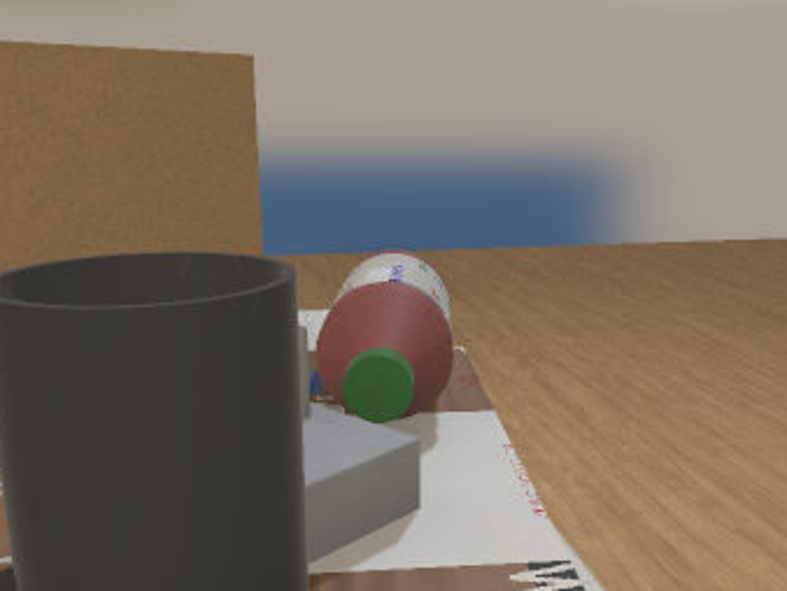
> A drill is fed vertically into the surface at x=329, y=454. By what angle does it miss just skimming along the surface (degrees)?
90
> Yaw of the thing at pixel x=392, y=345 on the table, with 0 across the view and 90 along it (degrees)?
87
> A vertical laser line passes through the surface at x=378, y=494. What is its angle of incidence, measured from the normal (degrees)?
90
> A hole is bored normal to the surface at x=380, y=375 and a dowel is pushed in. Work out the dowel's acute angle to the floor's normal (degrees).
90
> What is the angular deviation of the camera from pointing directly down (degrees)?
78
